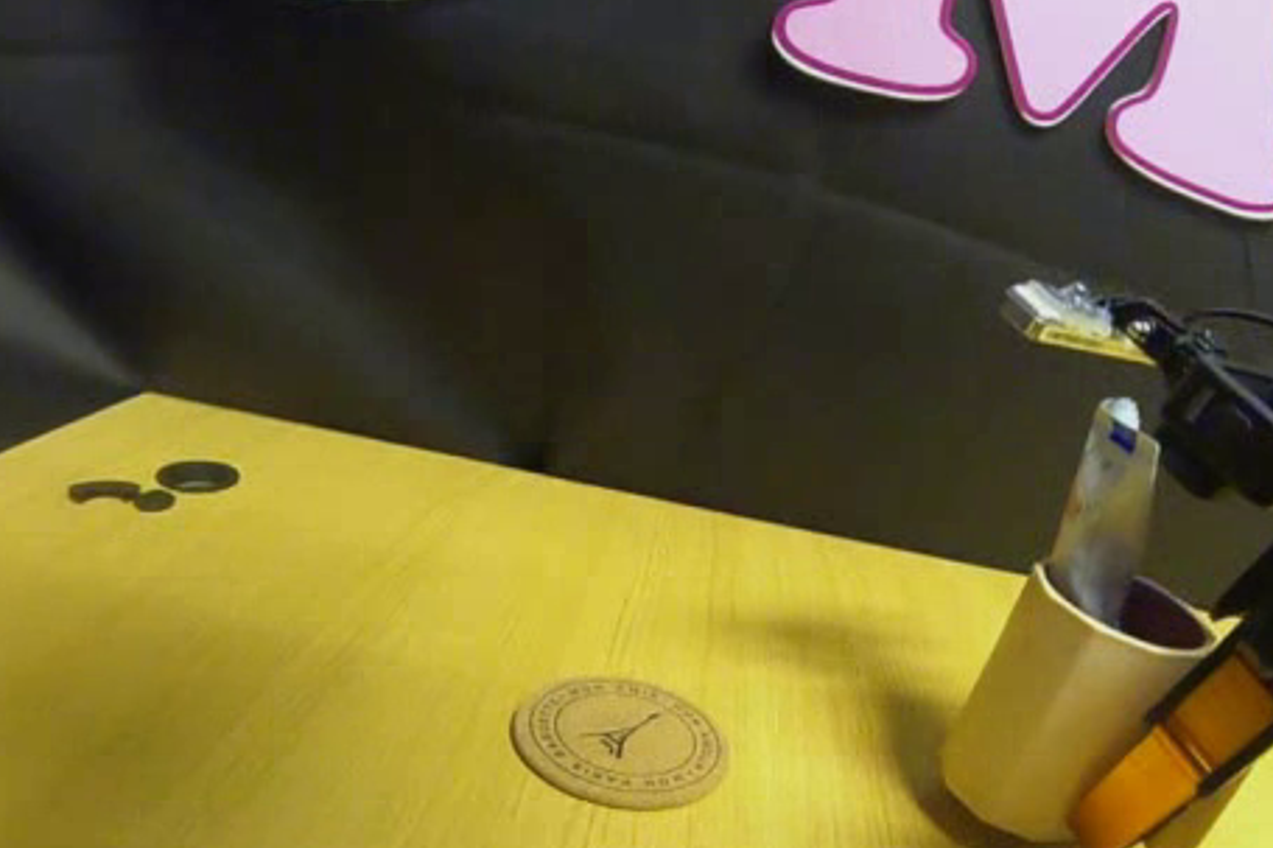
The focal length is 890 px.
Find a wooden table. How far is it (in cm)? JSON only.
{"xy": [6, 818], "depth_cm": 22.0}
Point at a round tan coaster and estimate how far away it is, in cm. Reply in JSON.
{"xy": [619, 743], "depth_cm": 36.0}
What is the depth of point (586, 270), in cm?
54.2
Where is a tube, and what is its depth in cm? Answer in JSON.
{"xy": [1112, 505], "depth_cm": 30.8}
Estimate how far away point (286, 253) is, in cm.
54.0
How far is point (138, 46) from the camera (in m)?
0.416
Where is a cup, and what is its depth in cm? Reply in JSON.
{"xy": [1047, 734], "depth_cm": 30.4}
